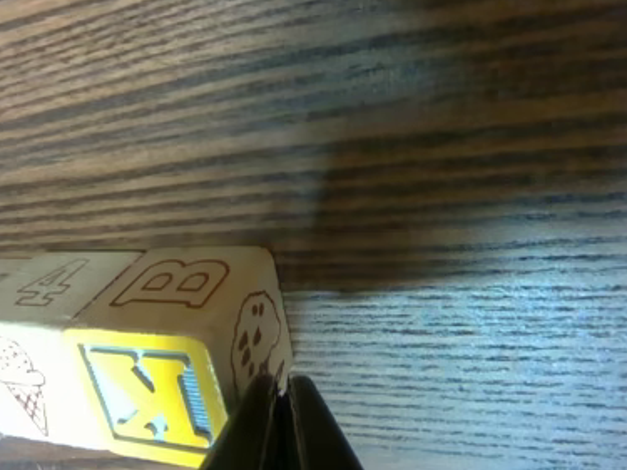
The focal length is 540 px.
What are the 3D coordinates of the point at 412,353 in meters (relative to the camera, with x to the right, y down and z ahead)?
(0.019, 0.024, 0.111)

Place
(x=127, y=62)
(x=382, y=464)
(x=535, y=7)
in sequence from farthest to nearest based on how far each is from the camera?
(x=382, y=464) > (x=127, y=62) > (x=535, y=7)

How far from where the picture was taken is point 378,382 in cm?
11.7

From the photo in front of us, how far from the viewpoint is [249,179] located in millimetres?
103

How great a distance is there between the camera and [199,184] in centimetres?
10.7

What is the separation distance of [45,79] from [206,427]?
2.94 inches

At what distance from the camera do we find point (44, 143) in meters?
0.11

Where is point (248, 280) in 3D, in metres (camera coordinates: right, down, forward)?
(-0.012, 0.008, 0.099)

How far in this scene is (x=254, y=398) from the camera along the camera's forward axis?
8.2 centimetres

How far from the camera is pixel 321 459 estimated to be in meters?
0.07

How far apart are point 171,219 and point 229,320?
0.03 metres

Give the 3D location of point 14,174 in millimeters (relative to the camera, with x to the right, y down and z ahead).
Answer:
(-69, -14, 119)

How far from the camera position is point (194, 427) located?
0.297ft

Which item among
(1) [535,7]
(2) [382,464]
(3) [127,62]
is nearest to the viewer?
(1) [535,7]

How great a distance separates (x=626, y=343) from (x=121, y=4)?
0.11 m

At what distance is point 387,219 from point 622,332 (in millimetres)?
44

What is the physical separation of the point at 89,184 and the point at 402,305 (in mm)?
70

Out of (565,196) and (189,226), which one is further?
(189,226)

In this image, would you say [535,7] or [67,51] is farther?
[67,51]

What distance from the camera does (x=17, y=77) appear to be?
0.11 meters

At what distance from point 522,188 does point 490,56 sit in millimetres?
22

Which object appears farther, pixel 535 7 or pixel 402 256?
pixel 402 256

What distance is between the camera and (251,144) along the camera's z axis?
3.92 inches
